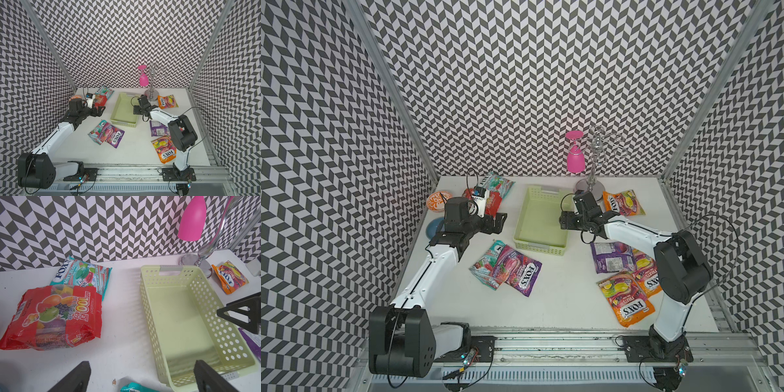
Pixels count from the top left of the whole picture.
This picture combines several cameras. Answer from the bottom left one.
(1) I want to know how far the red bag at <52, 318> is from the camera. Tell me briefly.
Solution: The red bag at <52, 318> appears at a camera distance of 24.5 cm.
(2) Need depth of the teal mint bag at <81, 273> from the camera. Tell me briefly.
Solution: Looking through the camera, the teal mint bag at <81, 273> is about 37.5 cm away.
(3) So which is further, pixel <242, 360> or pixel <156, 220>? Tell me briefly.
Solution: Out of pixel <242, 360> and pixel <156, 220>, the one further from the camera is pixel <156, 220>.
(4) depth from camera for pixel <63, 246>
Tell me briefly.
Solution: Pixel <63, 246> appears at a camera distance of 38.3 cm.
